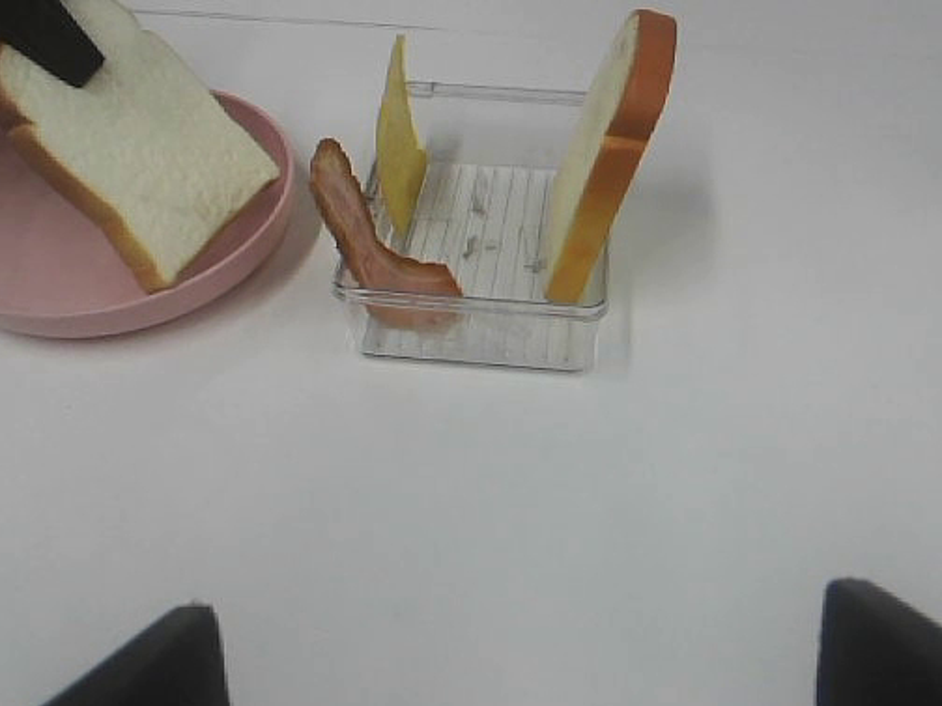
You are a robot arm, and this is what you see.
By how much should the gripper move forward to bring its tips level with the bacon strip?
35.8 cm
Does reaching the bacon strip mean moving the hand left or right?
Left
